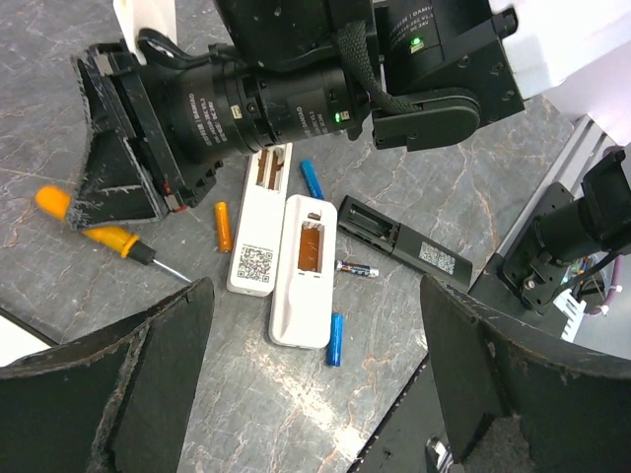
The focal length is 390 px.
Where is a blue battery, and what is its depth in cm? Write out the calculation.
Location: (333, 352)
Opposite edges: (333, 366), (337, 314)
Size in the image = √((337 − 333)² + (366 − 314)²) = 52 px
Real size ≈ 4.2 cm
Distance from the camera = focal length × real size / size in the image = 390 × 4.2 / 52 = 31.5 cm
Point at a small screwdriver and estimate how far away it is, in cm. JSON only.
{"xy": [53, 201], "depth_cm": 26.6}
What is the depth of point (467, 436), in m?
0.101
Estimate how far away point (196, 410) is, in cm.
27.0
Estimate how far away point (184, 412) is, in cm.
11.9
